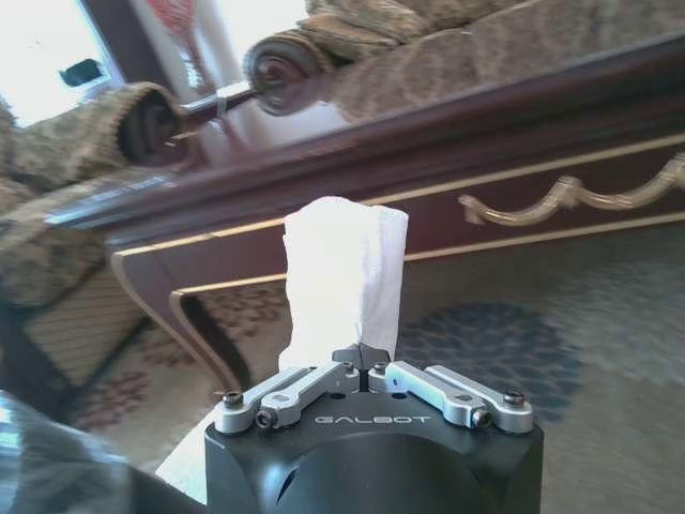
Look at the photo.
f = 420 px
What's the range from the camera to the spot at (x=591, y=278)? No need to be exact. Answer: about 89cm
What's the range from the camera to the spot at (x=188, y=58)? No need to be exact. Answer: about 252cm
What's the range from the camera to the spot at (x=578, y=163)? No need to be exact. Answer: about 46cm
